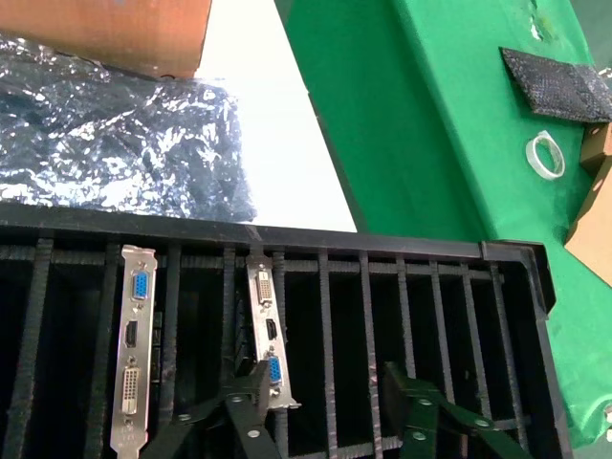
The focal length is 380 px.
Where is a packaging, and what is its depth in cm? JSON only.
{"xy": [589, 243], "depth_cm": 69.0}
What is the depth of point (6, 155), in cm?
28.8
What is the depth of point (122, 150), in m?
0.33
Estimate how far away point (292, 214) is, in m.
0.45
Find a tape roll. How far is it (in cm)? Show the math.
Pixel: (545, 172)
Edge pixels: (532, 140), (560, 176)
Size in the image = √((560 - 532)² + (176 - 140)²) = 46 px
Physical size ≈ 9.0 cm
Distance from the camera = focal length · physical size / size in the image = 380 · 9.0 / 46 = 74.3 cm
